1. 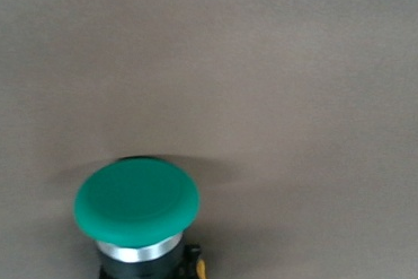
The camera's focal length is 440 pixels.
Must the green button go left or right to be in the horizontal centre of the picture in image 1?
Right.

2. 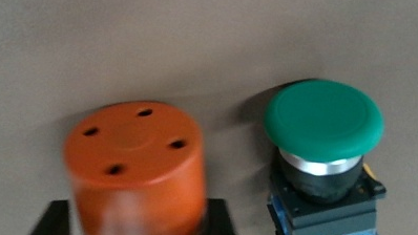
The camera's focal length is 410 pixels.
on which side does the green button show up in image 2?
Right.

